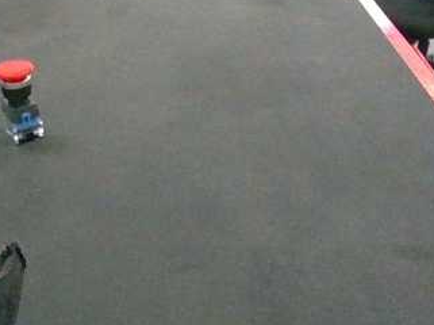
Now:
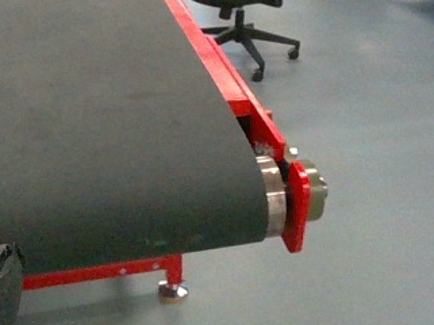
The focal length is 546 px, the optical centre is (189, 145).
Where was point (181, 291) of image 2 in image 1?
out of view
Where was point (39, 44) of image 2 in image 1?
[249, 118]
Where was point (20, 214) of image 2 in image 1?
out of view
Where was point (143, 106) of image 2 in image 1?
[430, 275]
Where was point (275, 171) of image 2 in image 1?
out of view
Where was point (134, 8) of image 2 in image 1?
[365, 71]
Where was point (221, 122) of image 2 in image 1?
out of view
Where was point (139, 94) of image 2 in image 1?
[415, 244]
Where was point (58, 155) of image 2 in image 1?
out of view
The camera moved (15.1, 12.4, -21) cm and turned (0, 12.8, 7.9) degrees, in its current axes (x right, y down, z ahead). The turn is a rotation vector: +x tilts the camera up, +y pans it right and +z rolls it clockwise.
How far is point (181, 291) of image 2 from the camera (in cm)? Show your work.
Match in image 1: out of view, so can't triangulate
Depth by eye ≈ 143.1 cm
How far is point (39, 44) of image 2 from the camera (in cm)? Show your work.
Match in image 1: (249, 118)
Lens distortion: small
Without the rotation = (249, 118) rotated by (0, -12.8, -7.9) degrees = (123, 118)
Disparity in x = 123 − 39 = 84 px
Pixels from centre = 123 − 189 = -66 px
Depth = (focal length × move right − pixels from centre × move ahead) ÷ disparity = (546 × 15.1 − (-66) × (-21)) ÷ 84 = (8244.6 − 1386) ÷ 84 = 6858.6 ÷ 84 = 81.7 cm
